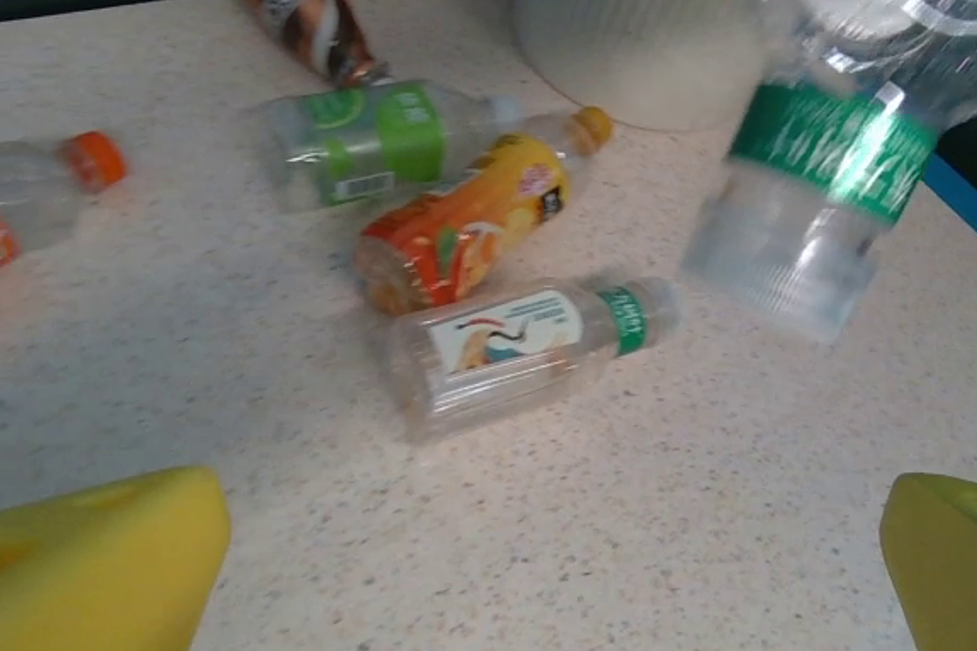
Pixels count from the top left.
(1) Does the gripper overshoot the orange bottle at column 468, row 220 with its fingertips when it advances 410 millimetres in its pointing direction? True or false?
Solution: true
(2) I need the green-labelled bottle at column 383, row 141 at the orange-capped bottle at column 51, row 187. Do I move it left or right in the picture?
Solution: left
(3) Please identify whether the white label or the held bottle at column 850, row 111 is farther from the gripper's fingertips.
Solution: the white label
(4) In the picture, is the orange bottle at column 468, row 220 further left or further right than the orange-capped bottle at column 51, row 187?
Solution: right
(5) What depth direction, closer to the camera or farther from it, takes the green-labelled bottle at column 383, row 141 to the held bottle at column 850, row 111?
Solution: closer
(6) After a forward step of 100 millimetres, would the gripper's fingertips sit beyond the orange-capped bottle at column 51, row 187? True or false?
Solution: false
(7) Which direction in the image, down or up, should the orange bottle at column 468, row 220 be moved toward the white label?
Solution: down
